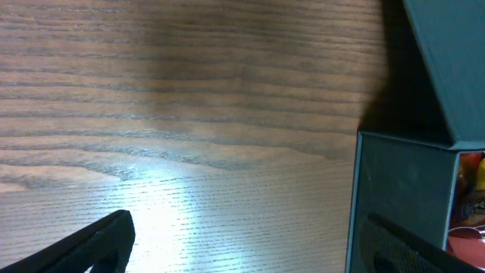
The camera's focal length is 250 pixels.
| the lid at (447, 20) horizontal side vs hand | right |
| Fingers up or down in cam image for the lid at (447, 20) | up |
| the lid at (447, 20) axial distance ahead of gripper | 107mm |
